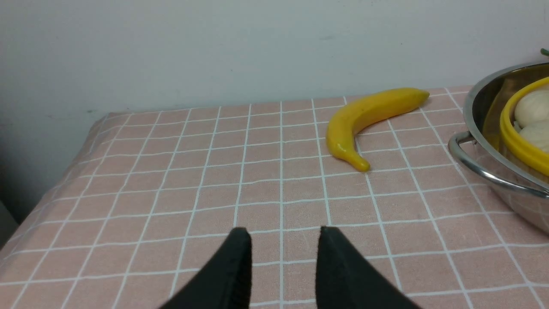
Input: In terms of distance from the camera, by what margin does the surface at (33, 122) exceed the surface at (323, 22)?
Output: 10.2 cm
Input: What depth would a depth sensor at the camera report for the surface at (484, 215)?
Output: 34.6 cm
Input: The surface at (285, 154) — depth?
Output: 45.7 cm
